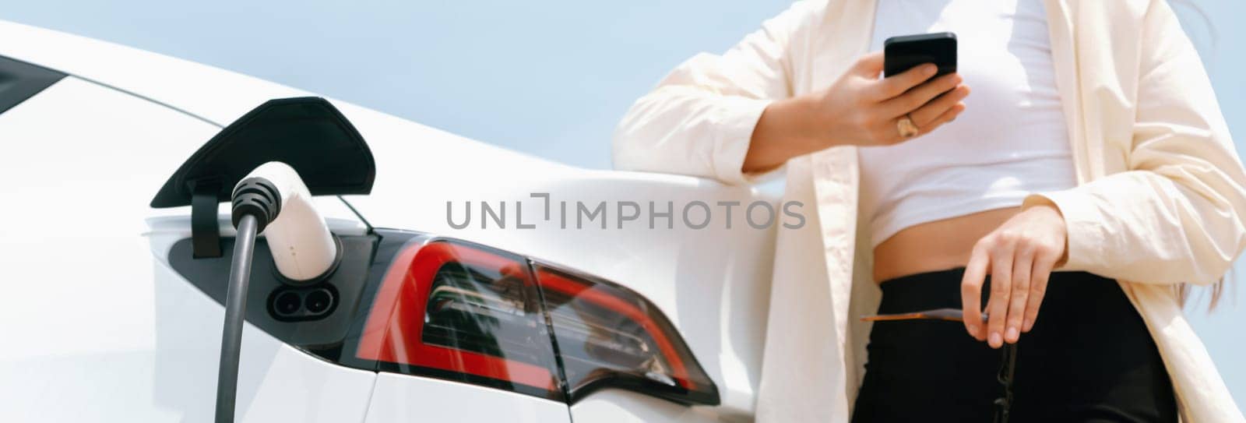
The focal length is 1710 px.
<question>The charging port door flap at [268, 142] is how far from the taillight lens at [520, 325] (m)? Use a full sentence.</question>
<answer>Going straight from the taillight lens at [520, 325] to the charging port door flap at [268, 142] covers 0.32 m.</answer>
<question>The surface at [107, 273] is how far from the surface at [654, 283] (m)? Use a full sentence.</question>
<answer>Going straight from the surface at [654, 283] to the surface at [107, 273] covers 0.59 m.</answer>
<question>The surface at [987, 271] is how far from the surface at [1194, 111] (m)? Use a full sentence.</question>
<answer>Going straight from the surface at [1194, 111] to the surface at [987, 271] covers 0.39 m.</answer>
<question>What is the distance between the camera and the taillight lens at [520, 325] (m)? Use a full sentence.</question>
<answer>The distance between the lens and the taillight lens at [520, 325] is 1.76 m.</answer>
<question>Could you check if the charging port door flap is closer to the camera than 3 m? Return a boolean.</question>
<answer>True</answer>
